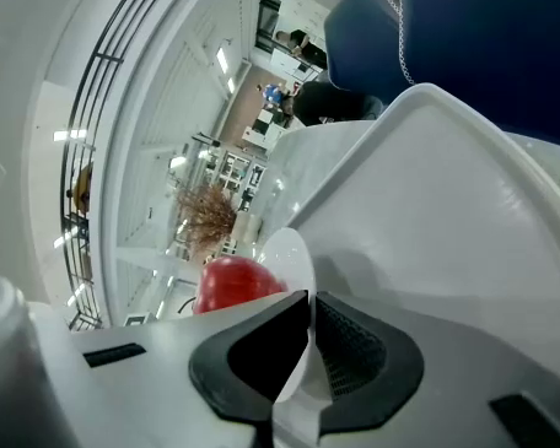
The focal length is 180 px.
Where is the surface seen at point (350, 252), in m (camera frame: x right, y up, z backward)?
(0.063, -0.026, -0.159)

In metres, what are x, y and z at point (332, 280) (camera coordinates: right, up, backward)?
(0.049, -0.055, -0.172)

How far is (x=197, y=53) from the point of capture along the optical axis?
2.57m

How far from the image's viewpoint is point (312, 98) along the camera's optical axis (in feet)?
4.63

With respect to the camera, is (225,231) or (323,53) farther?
(323,53)

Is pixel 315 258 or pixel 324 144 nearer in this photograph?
pixel 315 258

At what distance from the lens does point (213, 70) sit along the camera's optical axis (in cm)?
354.2

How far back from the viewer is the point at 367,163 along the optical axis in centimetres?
15.9

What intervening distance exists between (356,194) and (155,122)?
378.3 cm

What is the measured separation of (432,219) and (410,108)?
9.4cm

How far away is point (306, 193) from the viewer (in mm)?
329

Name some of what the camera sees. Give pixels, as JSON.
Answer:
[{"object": "tray", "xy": [472, 230]}, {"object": "plate", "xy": [285, 253]}, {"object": "apple", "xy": [233, 284]}]

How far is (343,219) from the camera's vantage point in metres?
0.18

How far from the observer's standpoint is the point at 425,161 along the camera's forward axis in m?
0.10

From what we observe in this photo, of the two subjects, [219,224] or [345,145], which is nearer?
[345,145]

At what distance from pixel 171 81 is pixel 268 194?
11.131 ft

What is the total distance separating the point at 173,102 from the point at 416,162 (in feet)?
13.68

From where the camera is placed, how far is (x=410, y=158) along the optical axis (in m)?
0.11
